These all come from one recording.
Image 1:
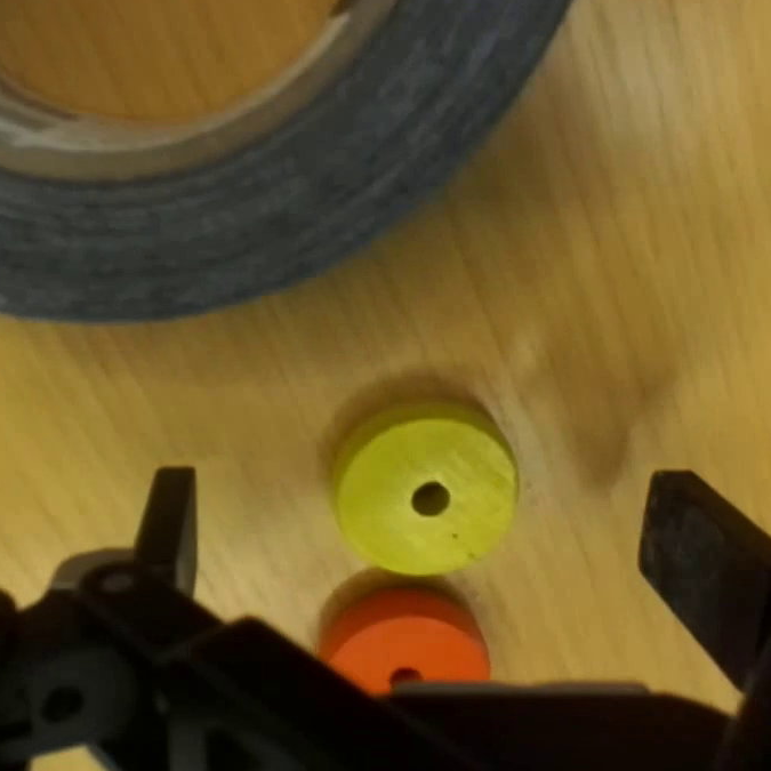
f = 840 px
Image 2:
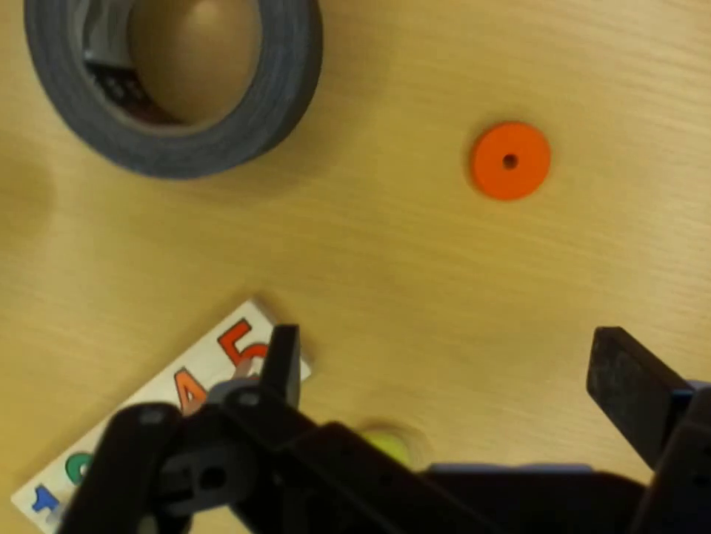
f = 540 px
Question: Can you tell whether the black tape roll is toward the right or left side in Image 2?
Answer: Left

